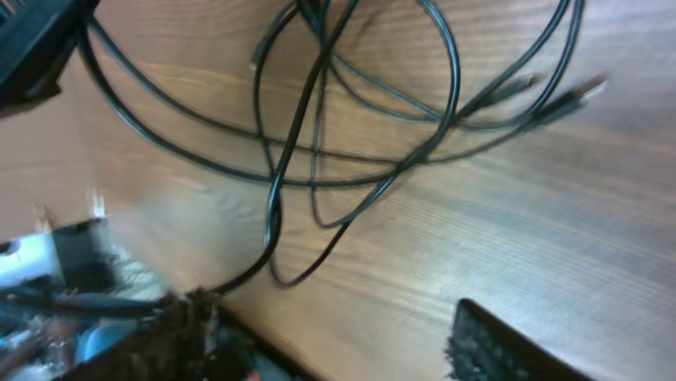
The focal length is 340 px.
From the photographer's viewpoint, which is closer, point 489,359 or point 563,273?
point 489,359

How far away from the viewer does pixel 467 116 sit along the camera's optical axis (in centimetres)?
25.2

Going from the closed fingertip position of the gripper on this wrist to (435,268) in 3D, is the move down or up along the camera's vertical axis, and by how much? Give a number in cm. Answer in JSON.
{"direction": "down", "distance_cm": 3.5}

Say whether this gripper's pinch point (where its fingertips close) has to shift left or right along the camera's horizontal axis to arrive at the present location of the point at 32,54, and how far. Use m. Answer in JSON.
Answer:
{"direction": "left", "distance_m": 0.107}

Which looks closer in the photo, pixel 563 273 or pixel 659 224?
pixel 659 224

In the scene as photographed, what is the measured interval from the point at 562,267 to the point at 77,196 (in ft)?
3.083

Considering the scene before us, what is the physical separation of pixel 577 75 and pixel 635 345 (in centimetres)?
17.9

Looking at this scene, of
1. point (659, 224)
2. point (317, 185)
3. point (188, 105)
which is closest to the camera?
point (659, 224)

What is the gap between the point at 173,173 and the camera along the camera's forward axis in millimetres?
553

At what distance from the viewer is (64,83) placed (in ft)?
2.324

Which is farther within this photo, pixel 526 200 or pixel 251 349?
pixel 251 349

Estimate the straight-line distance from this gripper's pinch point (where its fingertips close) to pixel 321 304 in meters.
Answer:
0.329

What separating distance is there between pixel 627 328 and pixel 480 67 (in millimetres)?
199

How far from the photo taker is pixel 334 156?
339mm

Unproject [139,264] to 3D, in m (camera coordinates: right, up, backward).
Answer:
(-0.438, -0.168, -0.764)

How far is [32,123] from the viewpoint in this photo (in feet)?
2.258

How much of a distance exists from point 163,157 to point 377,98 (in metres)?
0.418

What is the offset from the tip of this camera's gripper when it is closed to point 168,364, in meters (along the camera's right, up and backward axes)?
(-0.036, -0.004, 0.021)

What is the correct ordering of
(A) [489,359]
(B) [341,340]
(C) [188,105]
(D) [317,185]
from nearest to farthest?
1. (A) [489,359]
2. (D) [317,185]
3. (B) [341,340]
4. (C) [188,105]

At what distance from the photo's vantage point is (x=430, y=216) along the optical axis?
0.291 metres

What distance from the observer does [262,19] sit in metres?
0.352

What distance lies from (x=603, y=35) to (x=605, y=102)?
0.038 m

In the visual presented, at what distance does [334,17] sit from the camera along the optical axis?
0.982ft

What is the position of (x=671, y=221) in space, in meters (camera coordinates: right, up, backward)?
(0.195, -0.019, -0.197)

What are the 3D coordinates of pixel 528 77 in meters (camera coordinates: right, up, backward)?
(0.127, 0.072, -0.222)

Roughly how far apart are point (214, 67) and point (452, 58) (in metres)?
0.295

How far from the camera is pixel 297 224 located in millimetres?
399
